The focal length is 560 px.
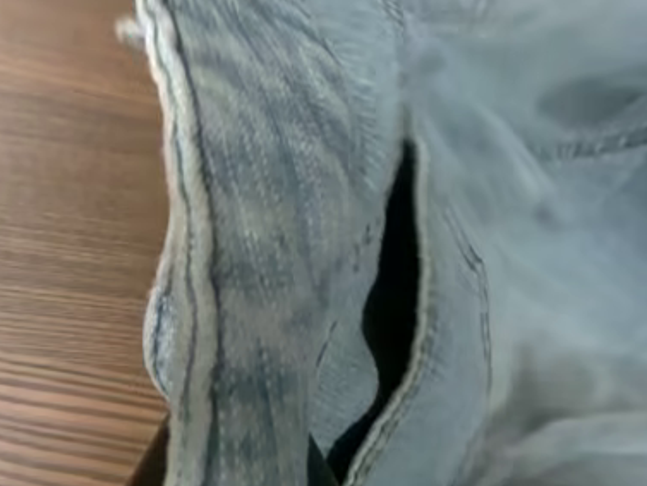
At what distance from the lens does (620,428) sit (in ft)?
1.03

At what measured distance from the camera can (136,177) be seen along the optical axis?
243 millimetres

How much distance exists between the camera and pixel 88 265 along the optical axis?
24.1cm

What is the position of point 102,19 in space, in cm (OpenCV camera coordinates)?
(-9.7, -9.8, 23.1)

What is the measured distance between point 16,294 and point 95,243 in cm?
4.3

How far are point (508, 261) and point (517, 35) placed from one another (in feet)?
0.36

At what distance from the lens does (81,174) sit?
23.6 centimetres

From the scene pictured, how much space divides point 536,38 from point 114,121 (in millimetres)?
206

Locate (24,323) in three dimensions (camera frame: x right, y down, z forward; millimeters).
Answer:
(-136, 37, 236)

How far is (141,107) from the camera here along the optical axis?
0.24 metres

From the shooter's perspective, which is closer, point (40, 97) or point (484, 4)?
point (40, 97)

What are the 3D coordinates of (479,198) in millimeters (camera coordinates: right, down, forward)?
(74, -22, 285)

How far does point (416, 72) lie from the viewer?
27.2cm

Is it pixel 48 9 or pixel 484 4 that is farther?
pixel 484 4

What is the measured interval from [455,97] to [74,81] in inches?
7.01

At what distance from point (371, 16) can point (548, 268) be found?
0.503 ft

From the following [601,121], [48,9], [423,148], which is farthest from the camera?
[601,121]

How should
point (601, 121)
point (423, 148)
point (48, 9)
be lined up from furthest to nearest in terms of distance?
point (601, 121), point (423, 148), point (48, 9)

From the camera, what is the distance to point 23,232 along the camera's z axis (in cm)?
23.2

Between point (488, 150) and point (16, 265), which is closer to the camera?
point (16, 265)

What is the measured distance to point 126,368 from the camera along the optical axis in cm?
25.1

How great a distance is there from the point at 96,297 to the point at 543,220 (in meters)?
0.22

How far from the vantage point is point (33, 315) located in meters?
0.24
